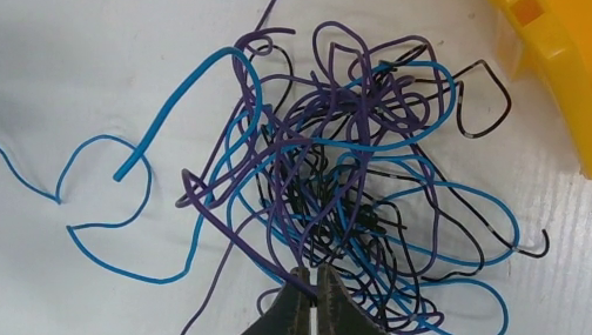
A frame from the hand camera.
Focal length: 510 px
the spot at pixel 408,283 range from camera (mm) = 225
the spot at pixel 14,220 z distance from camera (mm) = 311
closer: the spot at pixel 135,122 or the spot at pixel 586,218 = spot at pixel 586,218
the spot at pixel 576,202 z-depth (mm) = 207
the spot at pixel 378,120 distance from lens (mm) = 223
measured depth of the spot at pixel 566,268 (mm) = 207
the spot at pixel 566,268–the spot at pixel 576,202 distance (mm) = 28
